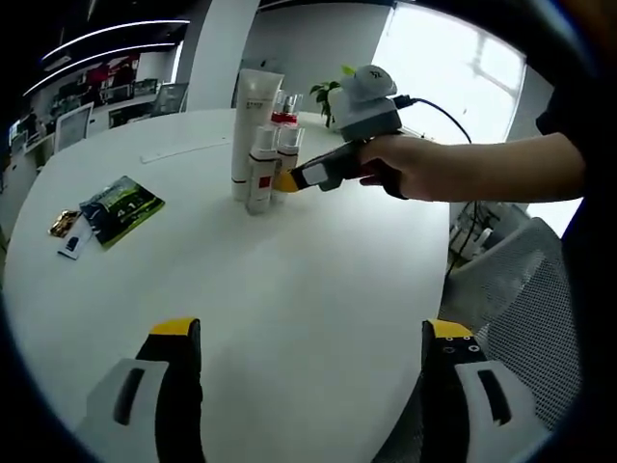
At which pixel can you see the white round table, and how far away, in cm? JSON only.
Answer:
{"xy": [289, 280], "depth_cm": 20.6}

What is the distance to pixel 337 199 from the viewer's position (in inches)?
14.55

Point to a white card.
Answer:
[72,249]

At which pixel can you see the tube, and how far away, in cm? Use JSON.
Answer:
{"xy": [255, 116], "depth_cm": 21.7}

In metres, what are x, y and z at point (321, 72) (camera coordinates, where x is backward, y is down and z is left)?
(-2.129, -2.120, -0.119)

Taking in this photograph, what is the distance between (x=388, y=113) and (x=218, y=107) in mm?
3009

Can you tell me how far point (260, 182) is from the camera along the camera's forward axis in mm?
243

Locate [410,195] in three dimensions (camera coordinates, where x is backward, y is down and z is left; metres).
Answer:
(-0.190, -0.037, -0.100)

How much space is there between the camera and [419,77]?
156.6 cm

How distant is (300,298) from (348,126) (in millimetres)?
176

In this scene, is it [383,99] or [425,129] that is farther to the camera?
[425,129]

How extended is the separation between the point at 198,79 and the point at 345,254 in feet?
9.448

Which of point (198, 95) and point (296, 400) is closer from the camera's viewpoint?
point (296, 400)

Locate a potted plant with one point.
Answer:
[328,96]

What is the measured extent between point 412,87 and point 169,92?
2574mm

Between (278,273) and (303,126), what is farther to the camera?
(303,126)

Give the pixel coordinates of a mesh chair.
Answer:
[525,289]

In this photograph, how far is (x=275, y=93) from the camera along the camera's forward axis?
0.214 meters

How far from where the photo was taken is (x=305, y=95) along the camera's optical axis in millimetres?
2400

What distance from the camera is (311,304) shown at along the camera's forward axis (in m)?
0.190

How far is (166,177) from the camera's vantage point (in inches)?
11.27

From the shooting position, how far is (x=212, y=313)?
0.502ft

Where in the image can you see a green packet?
(120, 207)
